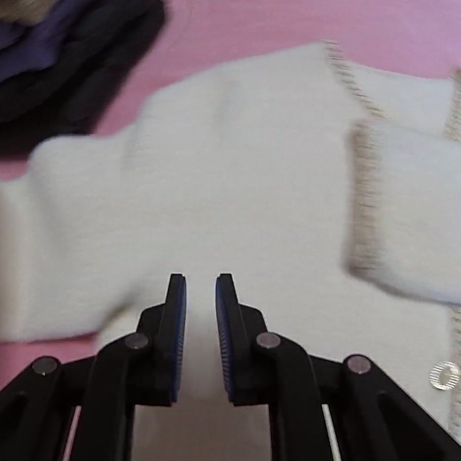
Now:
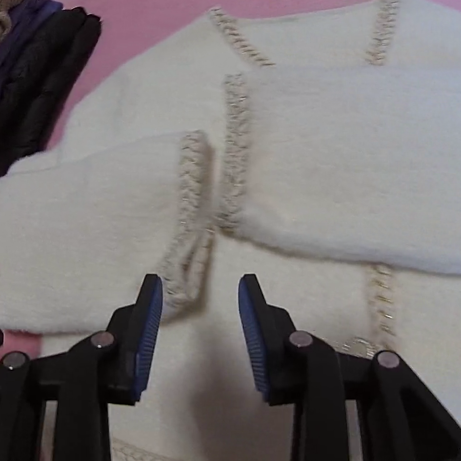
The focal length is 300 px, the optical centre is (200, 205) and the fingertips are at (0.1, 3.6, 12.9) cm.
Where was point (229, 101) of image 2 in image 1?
[356, 144]
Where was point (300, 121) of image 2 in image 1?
[411, 178]
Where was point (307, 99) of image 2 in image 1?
[414, 159]
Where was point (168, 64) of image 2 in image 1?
[277, 81]
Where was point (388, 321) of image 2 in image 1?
out of view
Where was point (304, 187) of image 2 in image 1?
[415, 237]
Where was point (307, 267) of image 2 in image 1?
[409, 305]
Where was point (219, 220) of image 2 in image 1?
[356, 259]
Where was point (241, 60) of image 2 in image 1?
[351, 102]
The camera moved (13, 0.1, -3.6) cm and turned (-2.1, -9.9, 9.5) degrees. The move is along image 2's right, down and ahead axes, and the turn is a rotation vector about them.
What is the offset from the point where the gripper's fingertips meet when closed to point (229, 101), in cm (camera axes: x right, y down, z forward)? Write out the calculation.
Same point in image 1: (356, 144)
Lens distortion: too large to triangulate
Estimated depth ≈ 22.6 cm
Right of the camera ≈ 2.3 cm
Down from the camera ≈ -8.2 cm
Offset = (right, down, depth) - fingertips = (2.3, -8.2, 22.6) - (0.1, 3.6, 12.9) = (2.2, -11.8, 9.7) cm
Between the fingers? no
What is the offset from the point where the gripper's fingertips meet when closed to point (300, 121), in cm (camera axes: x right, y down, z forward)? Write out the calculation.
Same point in image 1: (411, 178)
Lens distortion: too large to triangulate
Estimated depth ≈ 21.1 cm
Right of the camera ≈ 7.6 cm
Down from the camera ≈ -6.3 cm
Offset = (right, down, depth) - fingertips = (7.6, -6.3, 21.1) - (0.1, 3.6, 12.9) = (7.5, -9.9, 8.2) cm
Between the fingers? no
